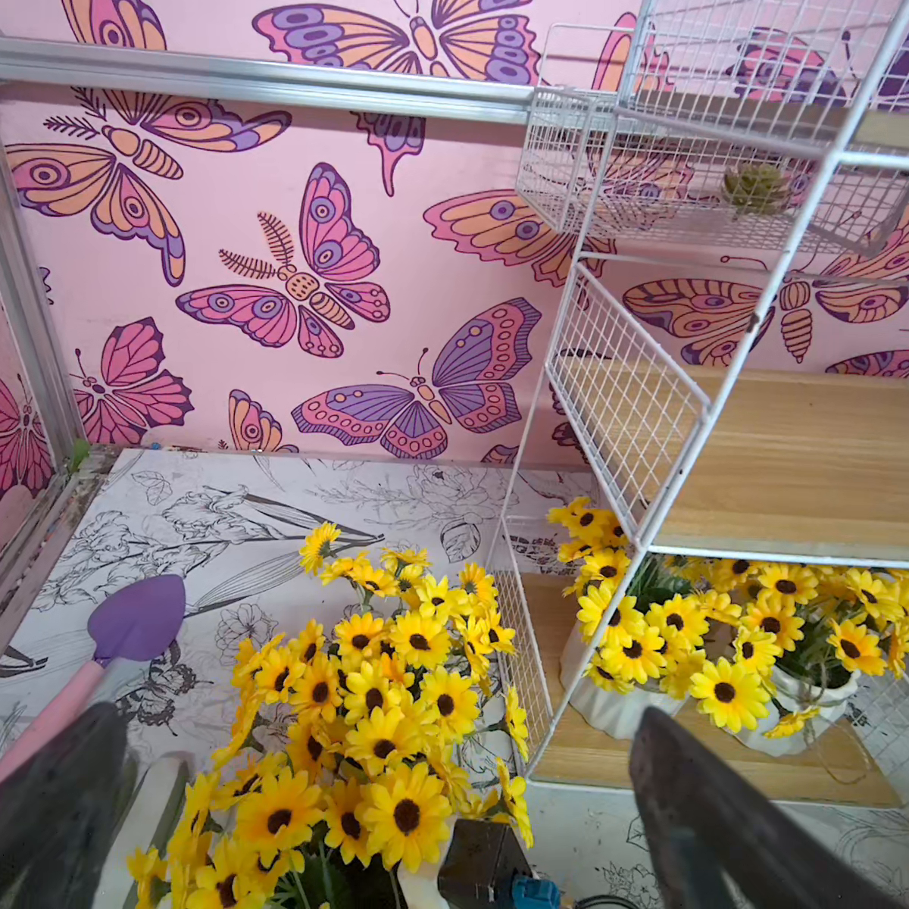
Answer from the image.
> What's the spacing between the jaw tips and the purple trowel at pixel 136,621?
approx. 17.5 inches
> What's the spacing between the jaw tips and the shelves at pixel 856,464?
approx. 14.4 inches
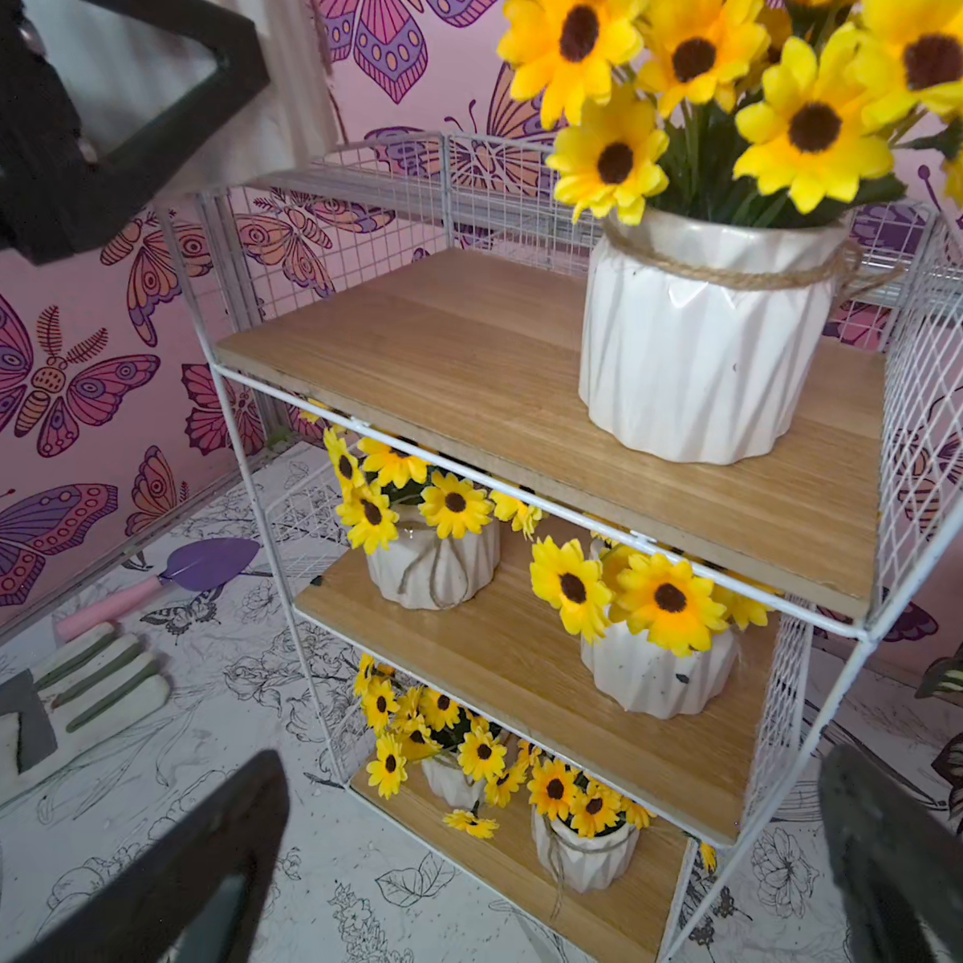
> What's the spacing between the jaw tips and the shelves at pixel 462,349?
approx. 8.2 inches
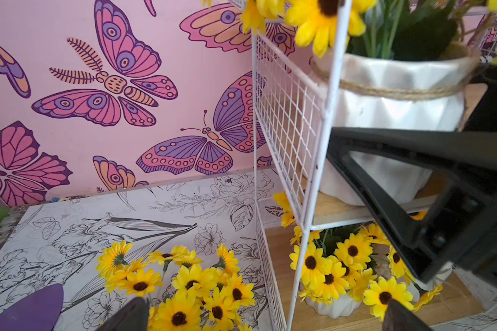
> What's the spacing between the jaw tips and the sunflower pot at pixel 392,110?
approx. 4.2 inches
